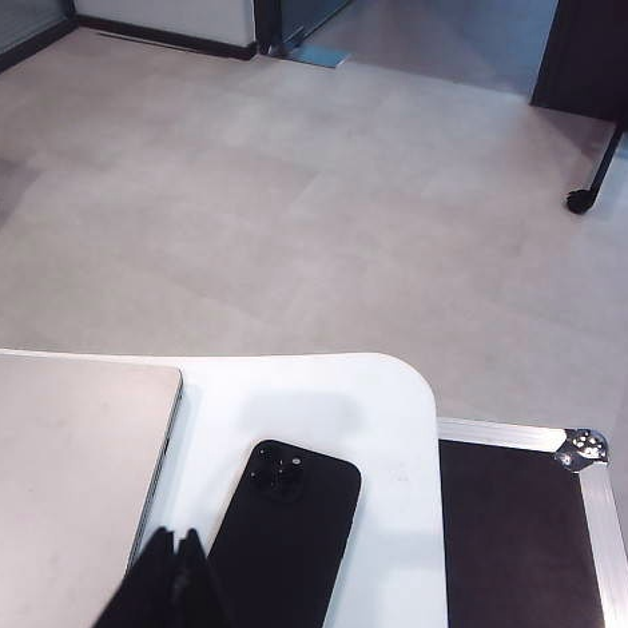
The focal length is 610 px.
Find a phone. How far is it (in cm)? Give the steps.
Position in the image: (277, 551)
Edge pixels: (219, 529), (338, 563)
Apparent size = √((338 − 219)² + (563 − 529)²) = 124 px
True size ≈ 7.9 cm
Distance = focal length × true size ÷ apparent size = 610 × 7.9 ÷ 124 = 38.9 cm
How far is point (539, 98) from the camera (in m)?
2.025
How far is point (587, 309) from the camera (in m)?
1.408
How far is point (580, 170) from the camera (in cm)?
177.1
